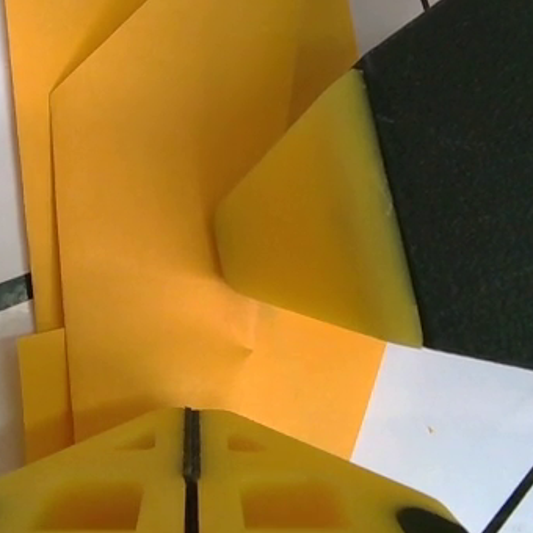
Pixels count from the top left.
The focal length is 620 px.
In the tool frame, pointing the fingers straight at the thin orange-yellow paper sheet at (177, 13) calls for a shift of 0.003 m to the left and 0.053 m up.
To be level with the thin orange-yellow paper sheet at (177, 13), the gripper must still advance 0.057 m.
